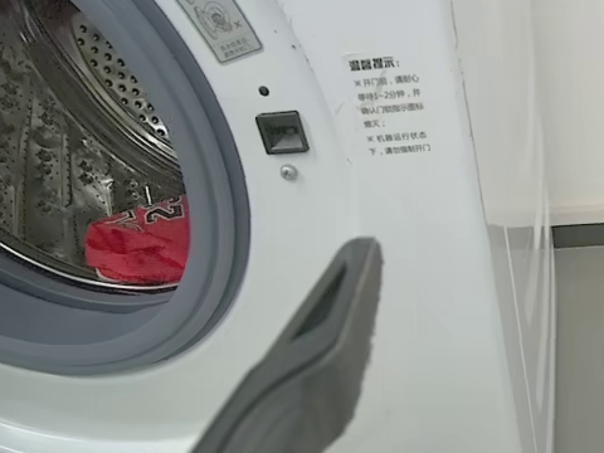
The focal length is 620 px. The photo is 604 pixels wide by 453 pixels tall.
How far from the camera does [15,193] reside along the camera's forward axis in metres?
0.756

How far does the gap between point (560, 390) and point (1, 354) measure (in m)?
0.566

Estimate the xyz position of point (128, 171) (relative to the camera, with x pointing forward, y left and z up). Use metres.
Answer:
(0.851, 0.202, 0.068)

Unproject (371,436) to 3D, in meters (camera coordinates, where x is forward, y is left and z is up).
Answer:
(0.414, -0.045, -0.138)

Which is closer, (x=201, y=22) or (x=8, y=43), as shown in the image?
(x=201, y=22)

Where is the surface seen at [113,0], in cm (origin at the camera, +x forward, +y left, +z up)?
(32.3, 8.4, 10.6)

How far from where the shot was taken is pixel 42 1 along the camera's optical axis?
81.3 cm

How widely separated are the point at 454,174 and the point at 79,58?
675 mm

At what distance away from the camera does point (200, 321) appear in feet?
1.407

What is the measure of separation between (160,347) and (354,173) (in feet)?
0.707

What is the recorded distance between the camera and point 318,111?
315mm

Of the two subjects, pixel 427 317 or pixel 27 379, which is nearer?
pixel 427 317

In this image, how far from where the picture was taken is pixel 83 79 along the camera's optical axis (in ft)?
2.821

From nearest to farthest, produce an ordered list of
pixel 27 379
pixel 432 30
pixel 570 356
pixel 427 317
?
pixel 432 30, pixel 427 317, pixel 27 379, pixel 570 356

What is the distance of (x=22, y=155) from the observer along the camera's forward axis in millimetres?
783

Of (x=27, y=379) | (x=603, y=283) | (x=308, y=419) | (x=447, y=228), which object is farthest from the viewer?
(x=603, y=283)

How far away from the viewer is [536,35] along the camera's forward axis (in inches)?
30.82

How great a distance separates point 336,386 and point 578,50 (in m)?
0.827

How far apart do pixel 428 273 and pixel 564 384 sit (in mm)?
503

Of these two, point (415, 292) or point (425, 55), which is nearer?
point (425, 55)

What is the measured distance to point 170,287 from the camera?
1.798 feet

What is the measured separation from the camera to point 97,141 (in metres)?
0.856

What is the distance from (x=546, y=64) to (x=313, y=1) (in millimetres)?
647
